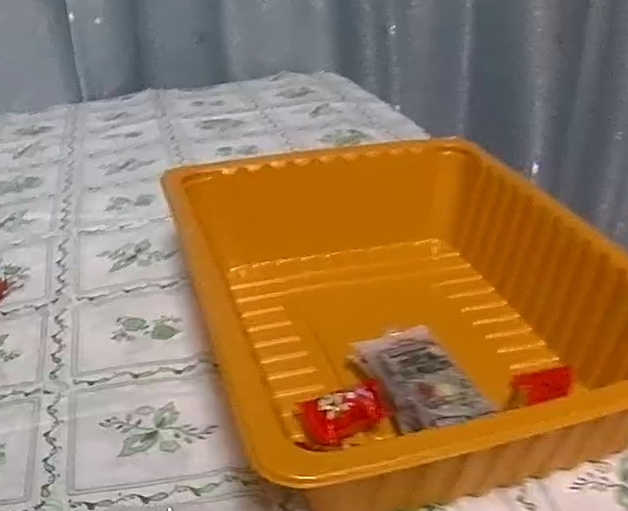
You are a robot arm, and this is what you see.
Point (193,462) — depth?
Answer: 29.3 centimeters.
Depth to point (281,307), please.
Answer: 40.5 centimeters.
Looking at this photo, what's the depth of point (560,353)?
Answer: 36.3 centimeters.
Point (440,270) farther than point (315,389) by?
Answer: 10.6 centimeters.
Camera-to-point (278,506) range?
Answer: 27.2 centimeters.
